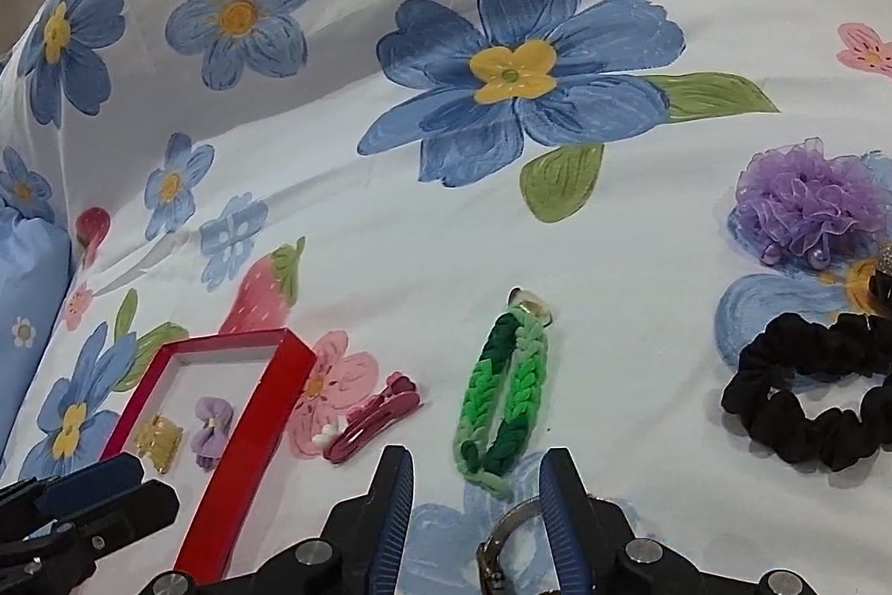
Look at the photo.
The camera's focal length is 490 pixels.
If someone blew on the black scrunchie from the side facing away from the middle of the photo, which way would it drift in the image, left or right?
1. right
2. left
2.
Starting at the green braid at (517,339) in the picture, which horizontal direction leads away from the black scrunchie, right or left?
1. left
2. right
1.
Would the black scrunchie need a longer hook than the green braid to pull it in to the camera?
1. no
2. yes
1.
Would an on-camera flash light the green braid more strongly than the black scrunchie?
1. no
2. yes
1.
